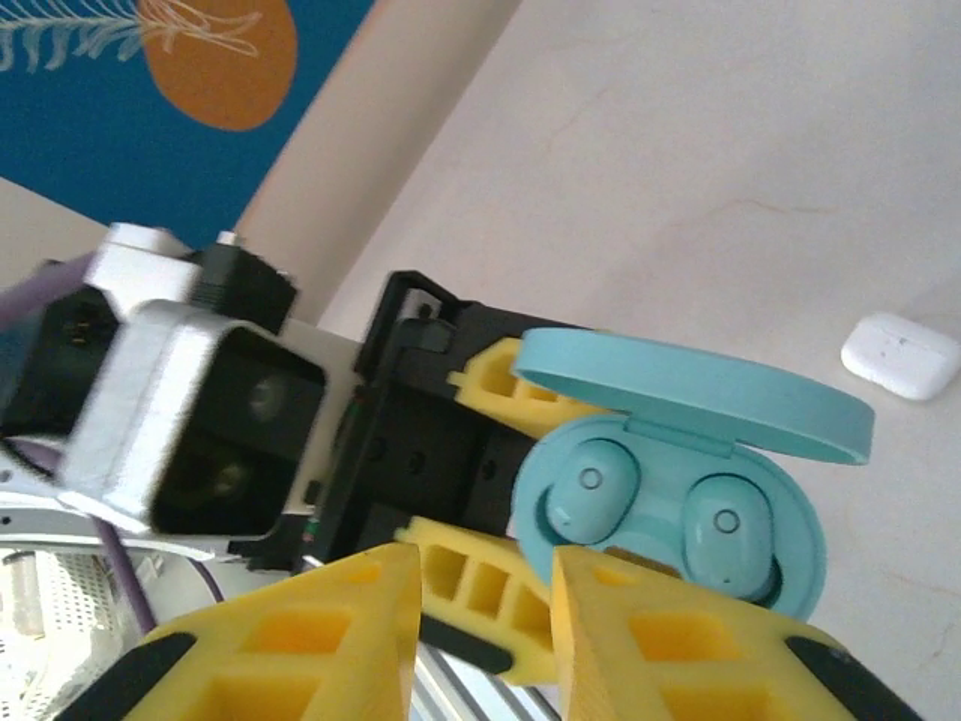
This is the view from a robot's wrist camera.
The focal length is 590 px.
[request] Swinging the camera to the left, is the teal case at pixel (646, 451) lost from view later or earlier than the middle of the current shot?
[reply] Earlier
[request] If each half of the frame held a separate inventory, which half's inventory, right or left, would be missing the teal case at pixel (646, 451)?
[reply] Left
